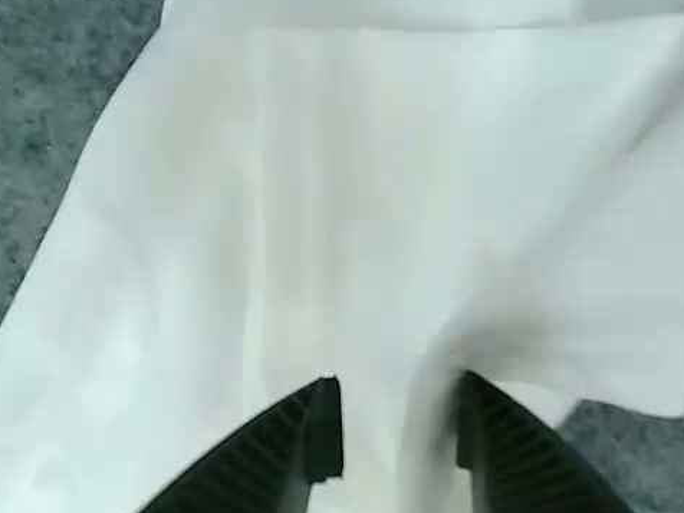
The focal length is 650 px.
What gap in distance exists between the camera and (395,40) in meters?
0.153

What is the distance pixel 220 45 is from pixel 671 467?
0.158 meters

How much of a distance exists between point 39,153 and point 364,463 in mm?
114

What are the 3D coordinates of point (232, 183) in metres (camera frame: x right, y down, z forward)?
(-0.028, -0.019, 0.169)

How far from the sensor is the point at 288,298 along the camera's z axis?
0.166 m

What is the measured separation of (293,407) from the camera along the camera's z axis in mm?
122

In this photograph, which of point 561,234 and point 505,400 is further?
point 561,234

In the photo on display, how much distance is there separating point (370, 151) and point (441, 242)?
0.027 m

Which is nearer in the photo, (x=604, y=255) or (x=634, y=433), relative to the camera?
(x=604, y=255)

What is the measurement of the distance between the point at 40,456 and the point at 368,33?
140 mm

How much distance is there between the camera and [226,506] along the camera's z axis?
0.094 meters

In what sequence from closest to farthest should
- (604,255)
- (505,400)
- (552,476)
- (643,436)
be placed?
(552,476) → (505,400) → (604,255) → (643,436)

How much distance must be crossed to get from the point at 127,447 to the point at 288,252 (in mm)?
70

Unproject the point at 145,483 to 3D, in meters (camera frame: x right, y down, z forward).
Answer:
(-0.053, 0.062, 0.177)

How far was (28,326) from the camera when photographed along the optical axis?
6.98 inches

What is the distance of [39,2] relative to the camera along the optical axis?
0.171 metres

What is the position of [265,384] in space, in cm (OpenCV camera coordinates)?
(-2.0, 3.4, 17.0)

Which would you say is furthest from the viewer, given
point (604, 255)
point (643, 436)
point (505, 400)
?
point (643, 436)

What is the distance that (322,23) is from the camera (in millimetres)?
162

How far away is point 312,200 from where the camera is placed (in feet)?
0.516

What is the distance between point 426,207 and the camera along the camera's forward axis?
5.84 inches

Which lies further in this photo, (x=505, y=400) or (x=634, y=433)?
(x=634, y=433)

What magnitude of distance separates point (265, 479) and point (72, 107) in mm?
116
